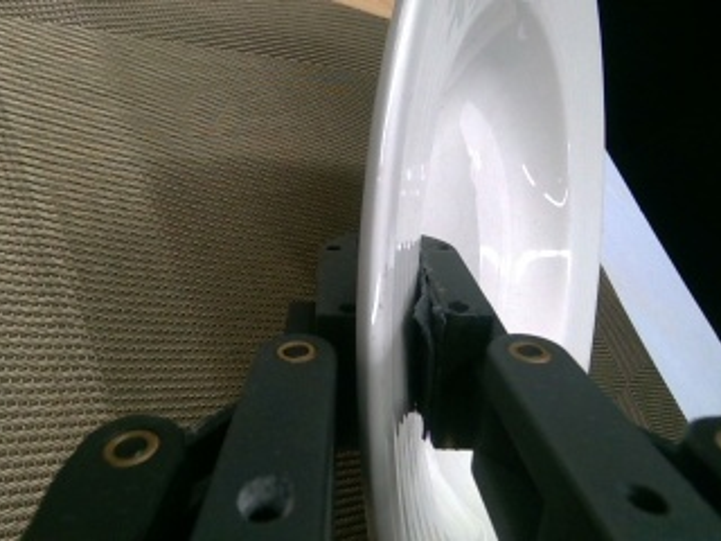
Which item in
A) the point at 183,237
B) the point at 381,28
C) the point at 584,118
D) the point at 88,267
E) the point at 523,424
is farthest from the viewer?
the point at 381,28

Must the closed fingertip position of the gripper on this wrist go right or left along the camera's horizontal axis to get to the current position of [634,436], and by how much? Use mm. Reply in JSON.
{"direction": "right", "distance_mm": 28}

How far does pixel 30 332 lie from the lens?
0.350 ft

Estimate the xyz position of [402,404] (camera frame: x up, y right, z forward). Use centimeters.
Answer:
(-2.2, 0.7, 8.0)

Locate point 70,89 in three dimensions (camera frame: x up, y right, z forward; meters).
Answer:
(0.053, -0.085, 0.138)

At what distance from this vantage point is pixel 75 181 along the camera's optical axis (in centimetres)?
12.8

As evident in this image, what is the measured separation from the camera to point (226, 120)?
0.571ft

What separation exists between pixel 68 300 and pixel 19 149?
43 mm

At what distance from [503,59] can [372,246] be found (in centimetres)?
12.1

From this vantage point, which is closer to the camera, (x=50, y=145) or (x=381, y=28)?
(x=50, y=145)

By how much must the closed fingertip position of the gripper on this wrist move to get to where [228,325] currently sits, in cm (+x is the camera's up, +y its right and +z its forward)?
(-1.4, -4.2, 2.8)

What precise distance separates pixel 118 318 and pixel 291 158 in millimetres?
93

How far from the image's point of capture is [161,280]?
133 millimetres

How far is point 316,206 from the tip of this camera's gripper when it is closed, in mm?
80

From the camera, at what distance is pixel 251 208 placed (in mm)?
164

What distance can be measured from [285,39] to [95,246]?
0.140 meters

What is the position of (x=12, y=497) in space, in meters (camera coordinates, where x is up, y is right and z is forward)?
(-0.045, -0.070, 0.093)

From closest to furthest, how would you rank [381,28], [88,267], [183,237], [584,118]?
[88,267]
[183,237]
[584,118]
[381,28]

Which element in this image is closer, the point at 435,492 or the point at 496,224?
the point at 435,492

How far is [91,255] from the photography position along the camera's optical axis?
12.3 centimetres

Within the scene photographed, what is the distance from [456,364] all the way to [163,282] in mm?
87

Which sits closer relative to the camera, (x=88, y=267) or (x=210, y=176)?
(x=88, y=267)

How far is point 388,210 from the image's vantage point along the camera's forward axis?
0.079 metres

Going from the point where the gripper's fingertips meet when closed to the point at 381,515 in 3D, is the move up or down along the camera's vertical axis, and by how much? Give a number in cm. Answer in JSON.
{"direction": "down", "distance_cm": 3.4}

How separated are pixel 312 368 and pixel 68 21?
0.480 feet

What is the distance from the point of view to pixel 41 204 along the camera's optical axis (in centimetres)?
12.0

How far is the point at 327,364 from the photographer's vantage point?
73 millimetres
